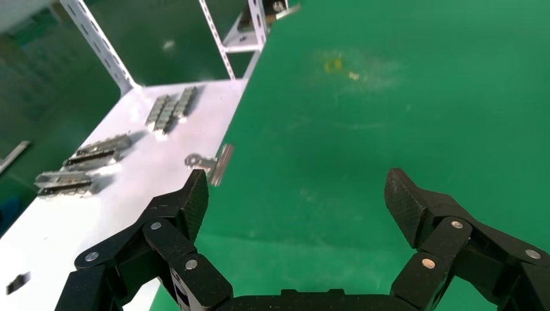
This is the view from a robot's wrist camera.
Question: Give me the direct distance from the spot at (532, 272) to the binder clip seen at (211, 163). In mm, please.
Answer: 381 mm

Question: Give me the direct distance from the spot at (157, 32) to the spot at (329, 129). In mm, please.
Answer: 3213 mm

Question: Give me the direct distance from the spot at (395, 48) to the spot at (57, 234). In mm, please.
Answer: 755 mm

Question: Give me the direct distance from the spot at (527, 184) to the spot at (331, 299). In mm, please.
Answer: 357 mm

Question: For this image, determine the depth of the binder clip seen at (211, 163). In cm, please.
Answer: 42.2 cm

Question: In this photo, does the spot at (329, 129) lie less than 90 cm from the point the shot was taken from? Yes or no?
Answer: Yes

